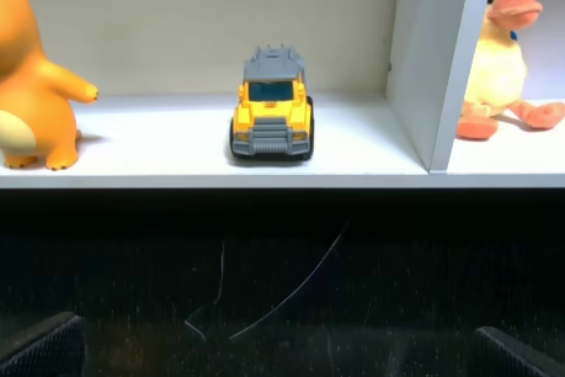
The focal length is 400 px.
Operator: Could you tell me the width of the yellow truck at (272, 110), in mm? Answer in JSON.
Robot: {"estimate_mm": 53}
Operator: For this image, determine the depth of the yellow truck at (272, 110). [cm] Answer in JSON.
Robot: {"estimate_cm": 27.7}
